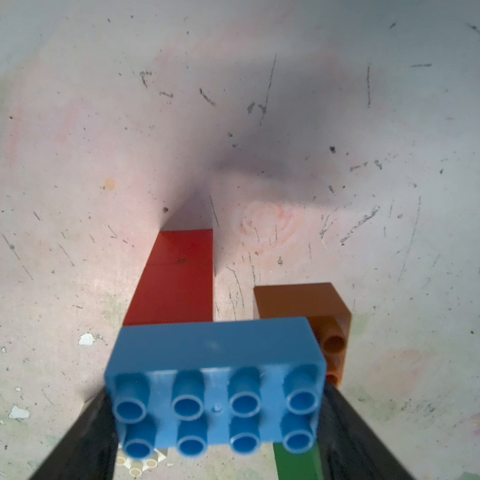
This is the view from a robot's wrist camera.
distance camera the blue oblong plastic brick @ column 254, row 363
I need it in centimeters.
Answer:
The blue oblong plastic brick @ column 254, row 363 sits about 7.7 cm away.
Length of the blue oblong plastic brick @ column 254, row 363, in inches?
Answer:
Best guess, 2.2 in.
